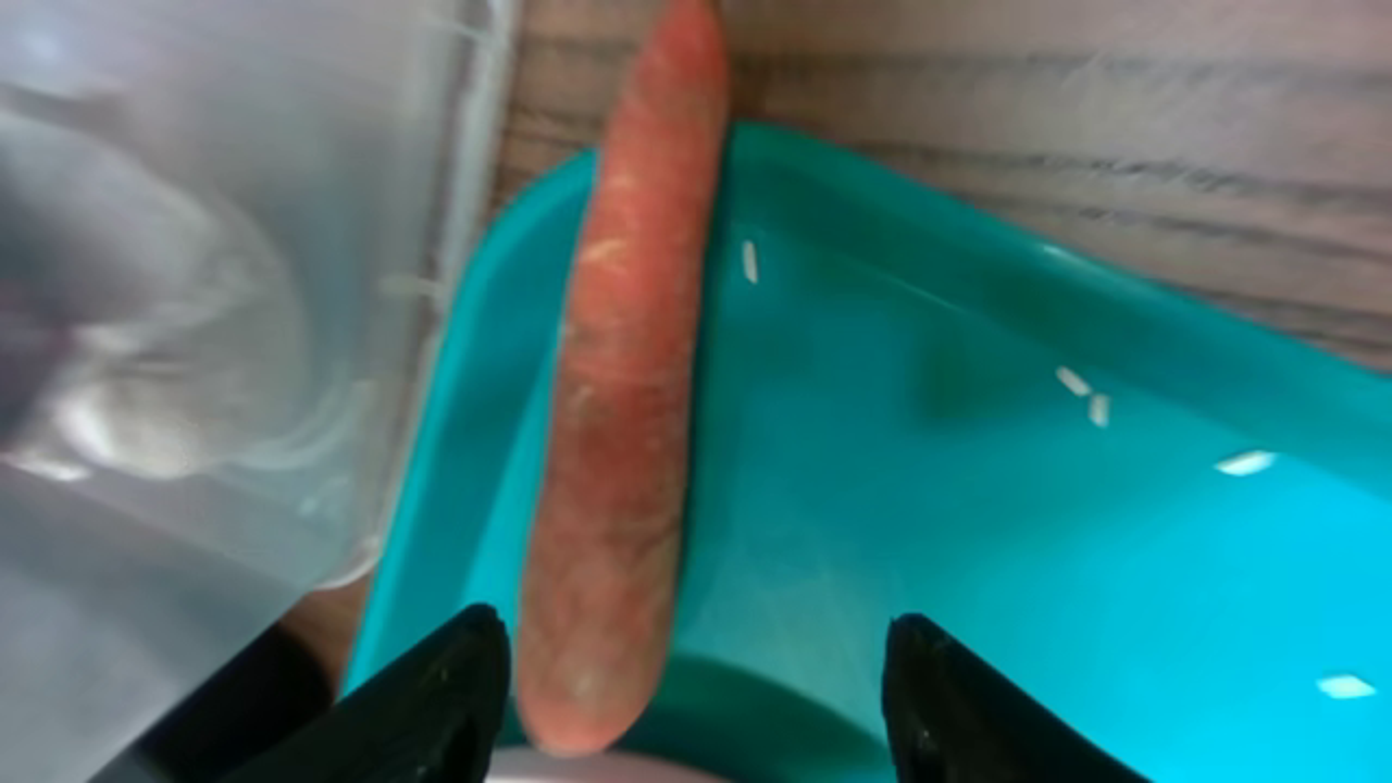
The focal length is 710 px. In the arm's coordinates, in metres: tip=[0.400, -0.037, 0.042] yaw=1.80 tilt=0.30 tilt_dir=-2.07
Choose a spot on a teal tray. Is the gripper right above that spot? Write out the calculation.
Teal tray: at (1166, 588)
Spot straight below the gripper: (746, 506)
Error right in the image ≈ 0.075 m
Error up in the image ≈ -0.007 m
Image right, in the arm's axes = (cos(yaw), sin(yaw)) = (cos(1.80), sin(1.80)) = (-0.227, 0.974)
Image up, in the arm's axes = (-sin(yaw), cos(yaw)) = (-0.974, -0.227)
Move = error right × image right + error up × image up = 0.075 × (-0.227, 0.974) + (-0.007) × (-0.974, -0.227) = (-0.010, 0.075) m
New position = tip + move = (0.400, -0.037) + (-0.010, 0.075) = (0.390, 0.038) m
Length of the move = √((-0.010)² + 0.075²) = 0.076 m
Lined up (within 0.02 m)? 0.076 ≥ 0.02, so no
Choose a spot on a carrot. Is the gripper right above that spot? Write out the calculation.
Carrot: at (605, 529)
Spot straight below the gripper: (746, 506)
Error right in the image ≈ -0.019 m
Error up in the image ≈ 0.006 m, after correcting for the viewing angle (in raw pixels, the point is below the landing spot)
Image right, in the arm's axes = (cos(yaw), sin(yaw)) = (cos(1.80), sin(1.80)) = (-0.227, 0.974)
Image up, in the arm's axes = (-sin(yaw), cos(yaw)) = (-0.974, -0.227)
Move = error right × image right + error up × image up = -0.019 × (-0.227, 0.974) + 0.006 × (-0.974, -0.227) = (-0.002, -0.020) m
New position = tip + move = (0.400, -0.037) + (-0.002, -0.020) = (0.398, -0.057) m
Length of the move = √((-0.002)² + (-0.020)²) = 0.02010 m
Lined up (within 0.02 m)? 0.02010 ≥ 0.02, so no
